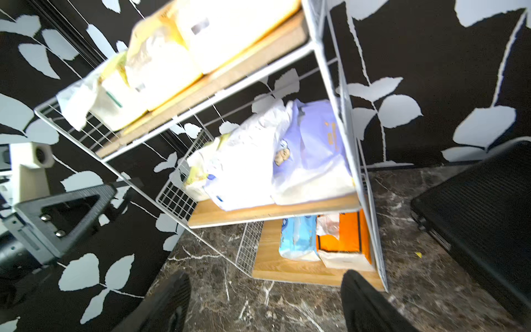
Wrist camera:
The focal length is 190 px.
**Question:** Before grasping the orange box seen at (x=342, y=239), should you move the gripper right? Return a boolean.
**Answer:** true

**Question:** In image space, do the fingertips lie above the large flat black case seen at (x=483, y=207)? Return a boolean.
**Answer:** False.

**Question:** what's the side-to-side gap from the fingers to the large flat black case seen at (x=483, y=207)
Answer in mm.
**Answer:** The TCP must translate sideways to align with the large flat black case seen at (x=483, y=207), by 342 millimeters right.

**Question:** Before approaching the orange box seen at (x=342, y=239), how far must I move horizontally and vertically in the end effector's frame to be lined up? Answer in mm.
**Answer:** Aligning the claw with the orange box seen at (x=342, y=239) in the gripper frame takes 144 millimeters right and 169 millimeters down.

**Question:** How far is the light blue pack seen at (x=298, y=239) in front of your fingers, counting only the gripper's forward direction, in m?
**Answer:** The approach-axis offset between the TCP and the light blue pack seen at (x=298, y=239) is 0.25 meters.

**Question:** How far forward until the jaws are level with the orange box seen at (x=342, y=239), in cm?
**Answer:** Only counting the approach direction, the orange box seen at (x=342, y=239) is forward of the fingertip plane by 19 centimeters.

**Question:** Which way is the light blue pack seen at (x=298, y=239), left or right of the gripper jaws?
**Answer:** With the gripper as reference, the light blue pack seen at (x=298, y=239) sits to the right.

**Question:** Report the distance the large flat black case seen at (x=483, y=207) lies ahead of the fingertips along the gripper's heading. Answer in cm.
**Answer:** In the pointing direction, the distance still to close between the jaws and the large flat black case seen at (x=483, y=207) is 17 centimeters.

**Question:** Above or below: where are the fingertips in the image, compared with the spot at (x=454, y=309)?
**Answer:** The fingertips appear above the spot at (x=454, y=309) in the image.

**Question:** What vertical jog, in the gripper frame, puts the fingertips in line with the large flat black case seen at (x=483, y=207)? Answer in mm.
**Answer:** The gripper's vertical error to the large flat black case seen at (x=483, y=207), expressed in its own frame, is 88 millimeters down.

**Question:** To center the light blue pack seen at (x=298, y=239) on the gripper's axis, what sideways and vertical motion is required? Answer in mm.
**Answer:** To line the gripper up with the light blue pack seen at (x=298, y=239) in its own frame, it should move 77 millimeters right and 226 millimeters down.

